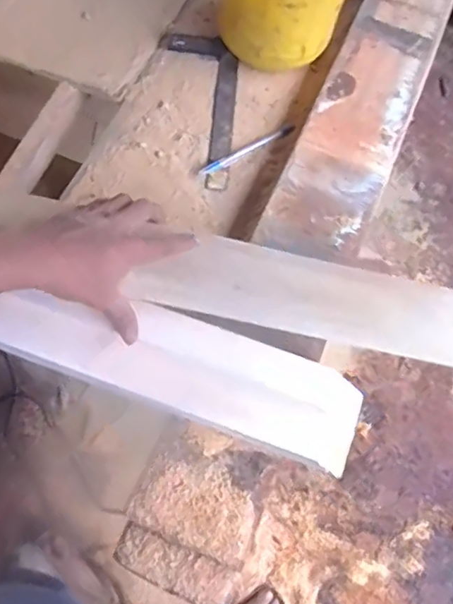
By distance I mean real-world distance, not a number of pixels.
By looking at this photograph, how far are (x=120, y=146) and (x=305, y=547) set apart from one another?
101.2 centimetres

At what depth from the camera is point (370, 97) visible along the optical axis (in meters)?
0.718

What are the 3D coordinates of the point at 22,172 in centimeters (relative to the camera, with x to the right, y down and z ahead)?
(-26.3, -16.7, 69.6)

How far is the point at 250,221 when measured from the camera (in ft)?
2.209

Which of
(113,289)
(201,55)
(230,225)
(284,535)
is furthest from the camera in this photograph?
(284,535)

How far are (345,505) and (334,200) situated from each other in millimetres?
919

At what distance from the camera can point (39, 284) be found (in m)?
0.447

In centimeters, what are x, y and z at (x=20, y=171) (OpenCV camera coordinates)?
(-26.5, -16.8, 69.5)

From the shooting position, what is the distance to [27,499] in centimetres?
130.1

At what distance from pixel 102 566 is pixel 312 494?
20.19 inches

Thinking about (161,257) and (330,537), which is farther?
(330,537)

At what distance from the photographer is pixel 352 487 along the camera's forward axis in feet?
4.394

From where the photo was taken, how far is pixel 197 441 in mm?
529

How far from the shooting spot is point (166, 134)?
716mm

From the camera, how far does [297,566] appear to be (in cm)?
125.2

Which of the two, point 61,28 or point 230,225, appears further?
point 61,28

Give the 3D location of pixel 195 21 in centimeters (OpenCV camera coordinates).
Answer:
(-4.6, -41.2, 79.9)

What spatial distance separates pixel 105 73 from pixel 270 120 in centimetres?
24.1

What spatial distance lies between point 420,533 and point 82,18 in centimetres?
128.7

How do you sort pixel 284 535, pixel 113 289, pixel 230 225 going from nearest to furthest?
pixel 113 289 < pixel 230 225 < pixel 284 535

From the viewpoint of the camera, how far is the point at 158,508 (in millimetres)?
510

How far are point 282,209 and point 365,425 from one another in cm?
88.9

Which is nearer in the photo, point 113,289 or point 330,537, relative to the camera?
point 113,289
